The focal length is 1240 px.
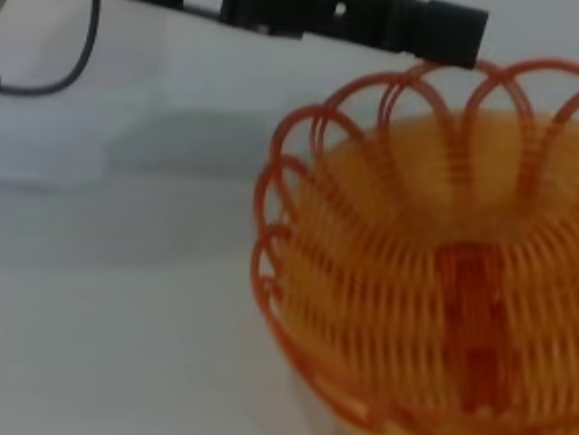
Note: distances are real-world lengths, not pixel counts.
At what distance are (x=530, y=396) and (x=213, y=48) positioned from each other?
0.259 m

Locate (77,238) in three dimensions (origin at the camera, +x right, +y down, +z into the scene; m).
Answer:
(-0.068, 0.007, 0.401)

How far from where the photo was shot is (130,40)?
53.1 cm

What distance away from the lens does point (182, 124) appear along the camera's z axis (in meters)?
0.464

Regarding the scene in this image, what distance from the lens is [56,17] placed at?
0.556 metres

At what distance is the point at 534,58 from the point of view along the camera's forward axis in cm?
49.0

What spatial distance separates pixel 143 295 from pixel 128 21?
0.209 meters

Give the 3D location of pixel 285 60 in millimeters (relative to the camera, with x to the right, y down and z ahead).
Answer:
(-2, -62, 505)

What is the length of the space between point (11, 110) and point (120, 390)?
184 mm

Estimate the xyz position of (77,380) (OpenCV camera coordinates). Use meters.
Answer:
(-0.058, 0.045, 0.338)

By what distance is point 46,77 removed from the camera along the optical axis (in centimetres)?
50.5

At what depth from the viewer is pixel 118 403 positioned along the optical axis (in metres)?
0.329

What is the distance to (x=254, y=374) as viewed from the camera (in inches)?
13.24

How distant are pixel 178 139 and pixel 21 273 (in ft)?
0.306

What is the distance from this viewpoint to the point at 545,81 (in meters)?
0.472

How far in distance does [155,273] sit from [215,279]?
0.019 metres

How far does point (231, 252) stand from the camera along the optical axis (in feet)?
1.273
